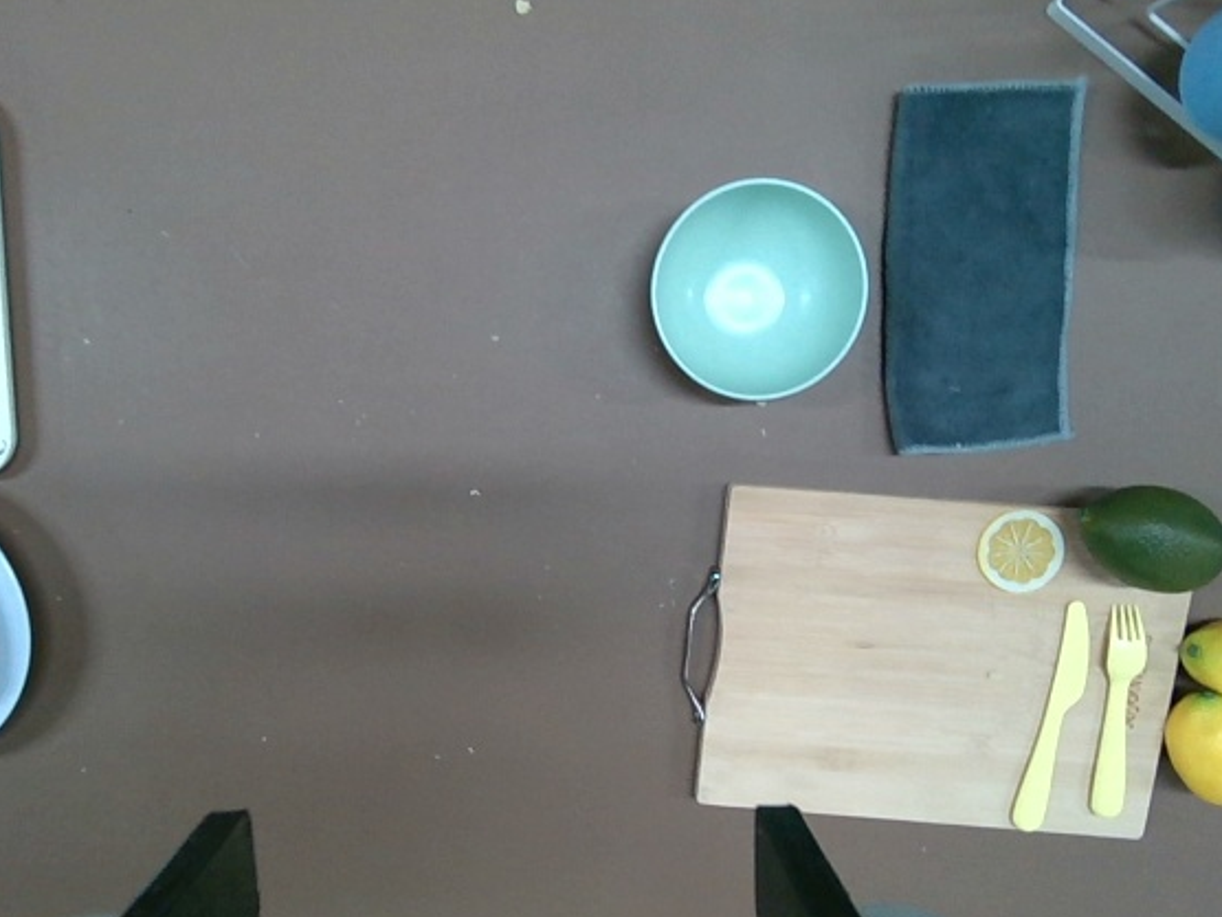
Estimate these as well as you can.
A gripper closing on the lemon slice needs an opening of about 59 mm.
